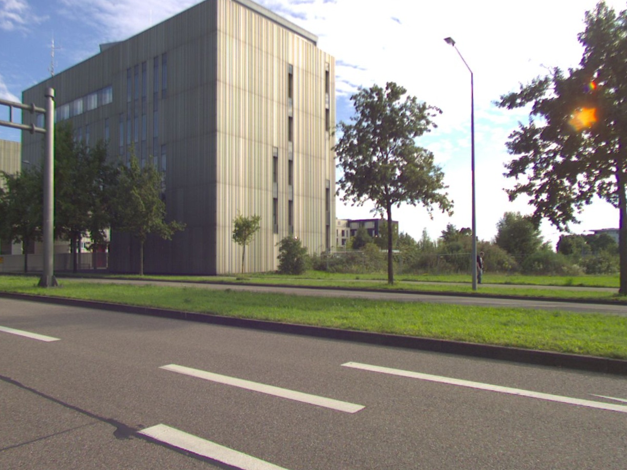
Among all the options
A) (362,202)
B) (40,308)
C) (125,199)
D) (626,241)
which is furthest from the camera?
(125,199)

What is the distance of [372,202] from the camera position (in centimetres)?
2728

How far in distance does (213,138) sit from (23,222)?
2099cm

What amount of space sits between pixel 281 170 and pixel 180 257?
503 inches

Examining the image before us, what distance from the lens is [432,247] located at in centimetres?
6331

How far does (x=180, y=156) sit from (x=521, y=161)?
31683mm

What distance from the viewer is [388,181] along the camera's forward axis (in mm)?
23931

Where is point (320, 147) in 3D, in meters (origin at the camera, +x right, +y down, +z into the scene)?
(0.63, -9.06, 55.18)

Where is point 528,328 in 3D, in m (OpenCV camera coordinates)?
(3.24, 1.39, 8.06)

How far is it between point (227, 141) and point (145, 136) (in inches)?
406

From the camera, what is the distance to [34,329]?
957 centimetres

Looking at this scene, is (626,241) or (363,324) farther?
(626,241)

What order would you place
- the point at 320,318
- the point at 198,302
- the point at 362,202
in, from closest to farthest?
the point at 320,318 → the point at 198,302 → the point at 362,202

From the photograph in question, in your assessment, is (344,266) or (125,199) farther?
(344,266)

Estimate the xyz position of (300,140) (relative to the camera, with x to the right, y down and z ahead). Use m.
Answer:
(-1.40, -9.39, 52.51)

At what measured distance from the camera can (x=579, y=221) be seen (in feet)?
72.8

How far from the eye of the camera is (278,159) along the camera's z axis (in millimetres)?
49534

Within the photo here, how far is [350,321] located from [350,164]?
55.2 ft

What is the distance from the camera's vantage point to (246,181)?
4578cm

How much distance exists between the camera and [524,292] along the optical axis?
77.1 ft

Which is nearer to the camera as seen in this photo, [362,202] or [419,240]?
[362,202]

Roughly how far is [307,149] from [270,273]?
1573 centimetres

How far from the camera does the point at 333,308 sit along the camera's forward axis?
11.7m
